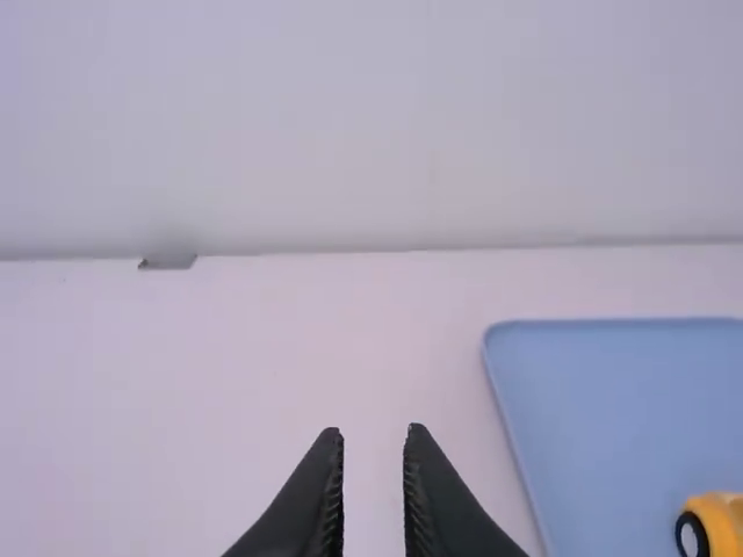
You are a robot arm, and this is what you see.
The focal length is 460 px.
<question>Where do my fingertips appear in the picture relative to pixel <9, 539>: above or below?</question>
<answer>Above.</answer>
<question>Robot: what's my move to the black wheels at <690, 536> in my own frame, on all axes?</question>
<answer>0.178 m to the right, then 0.167 m down, then 0.098 m forward.</answer>
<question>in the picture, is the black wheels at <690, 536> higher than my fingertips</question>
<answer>No.</answer>
